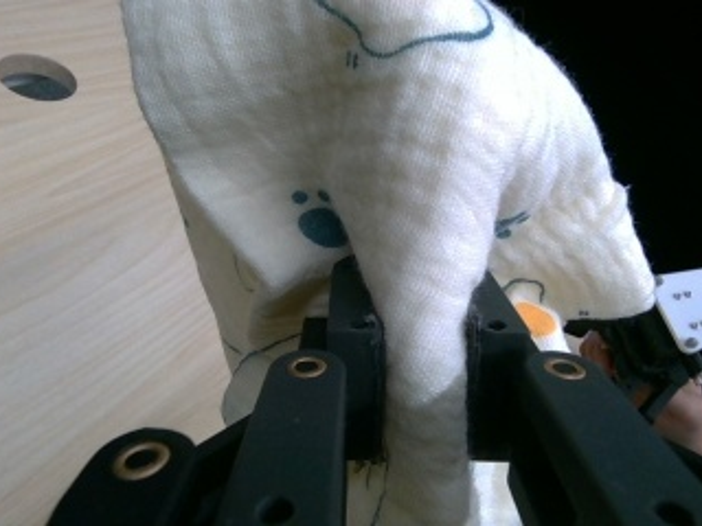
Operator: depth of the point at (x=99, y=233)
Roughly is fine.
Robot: Around 31 centimeters
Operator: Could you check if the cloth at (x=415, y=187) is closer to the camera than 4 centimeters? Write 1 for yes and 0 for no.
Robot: 0
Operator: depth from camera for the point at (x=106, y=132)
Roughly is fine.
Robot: Around 36 centimeters
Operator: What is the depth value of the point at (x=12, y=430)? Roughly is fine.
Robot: Around 24 centimeters
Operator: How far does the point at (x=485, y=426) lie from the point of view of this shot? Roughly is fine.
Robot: Around 8 centimeters
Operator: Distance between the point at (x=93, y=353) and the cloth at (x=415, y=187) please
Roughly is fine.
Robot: Around 25 centimeters
